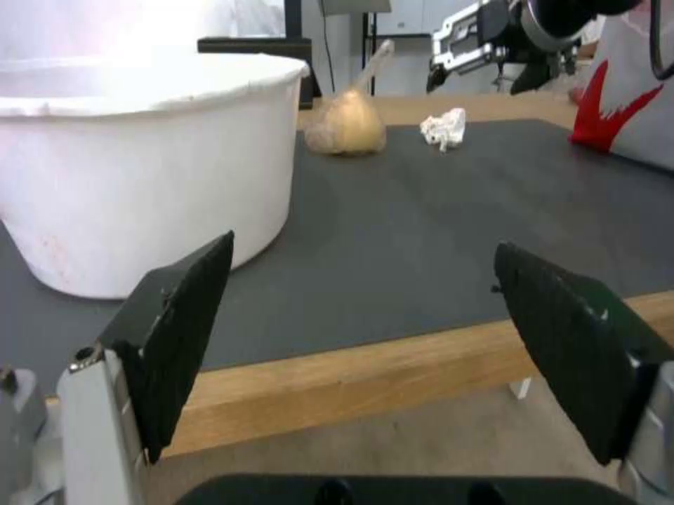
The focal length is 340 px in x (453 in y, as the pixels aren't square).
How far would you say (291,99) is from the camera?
23.0 cm

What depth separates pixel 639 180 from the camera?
36.1cm

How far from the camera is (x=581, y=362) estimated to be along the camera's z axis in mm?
88

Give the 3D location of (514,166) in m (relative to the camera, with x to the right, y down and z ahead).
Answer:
(0.210, -0.078, 0.400)

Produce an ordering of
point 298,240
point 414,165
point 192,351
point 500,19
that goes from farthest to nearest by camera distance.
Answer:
point 414,165 > point 500,19 > point 298,240 > point 192,351

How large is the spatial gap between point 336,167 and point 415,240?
16.0 centimetres

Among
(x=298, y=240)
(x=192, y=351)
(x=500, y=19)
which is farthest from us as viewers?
(x=500, y=19)

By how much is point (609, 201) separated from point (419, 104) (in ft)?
1.449

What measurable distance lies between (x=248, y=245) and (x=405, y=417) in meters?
1.061

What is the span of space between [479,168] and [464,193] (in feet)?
0.242

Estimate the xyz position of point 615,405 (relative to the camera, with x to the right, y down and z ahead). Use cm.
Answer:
(6.5, 2.6, 7.8)

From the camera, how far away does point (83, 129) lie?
0.152 metres

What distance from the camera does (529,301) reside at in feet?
0.354

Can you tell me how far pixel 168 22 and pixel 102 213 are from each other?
24.58 inches

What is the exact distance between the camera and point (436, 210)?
1.017ft

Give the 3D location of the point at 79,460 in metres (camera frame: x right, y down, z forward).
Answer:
(-0.045, 0.027, 0.060)

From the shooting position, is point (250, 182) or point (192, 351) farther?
point (250, 182)

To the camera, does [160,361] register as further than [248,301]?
No

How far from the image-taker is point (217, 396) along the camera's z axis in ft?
0.513

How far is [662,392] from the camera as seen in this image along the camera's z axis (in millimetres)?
71

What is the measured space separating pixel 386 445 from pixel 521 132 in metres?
0.830

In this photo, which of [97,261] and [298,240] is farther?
[298,240]

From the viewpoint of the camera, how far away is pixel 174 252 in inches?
7.70
